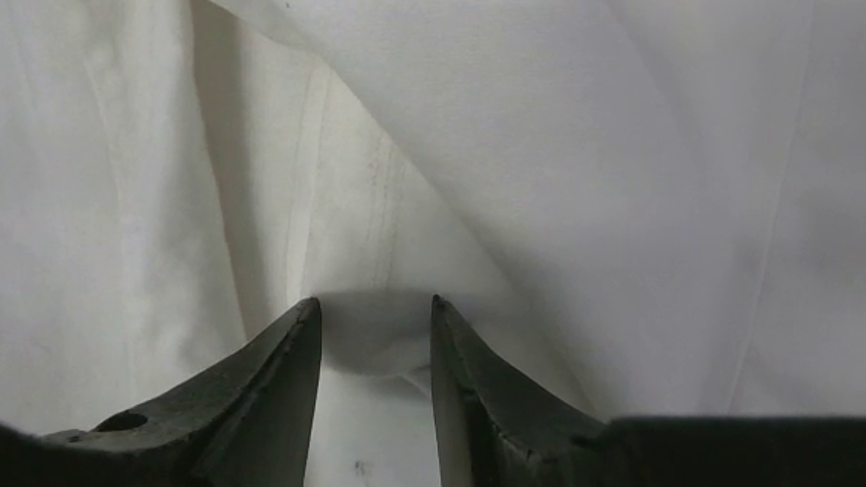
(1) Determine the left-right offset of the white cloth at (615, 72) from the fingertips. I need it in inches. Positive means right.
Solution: 1.7
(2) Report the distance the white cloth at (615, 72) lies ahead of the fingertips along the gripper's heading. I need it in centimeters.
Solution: 0.7
